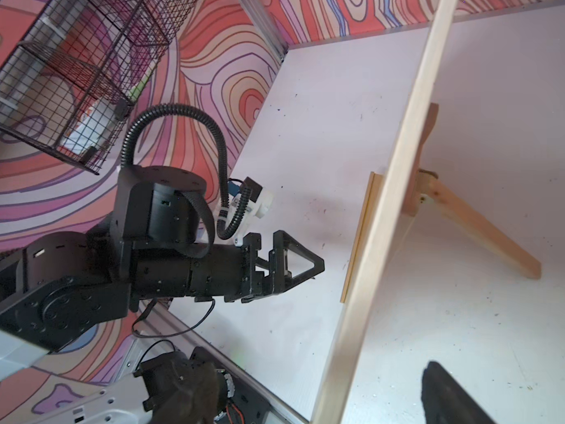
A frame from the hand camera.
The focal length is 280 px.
Is the easel at (475, 225) further left than the gripper is?
(A) Yes (B) No
B

Tool tip moves 0.071 m along its heading. Still short of the easel at (475, 225) afterwards?
(A) Yes (B) No
A

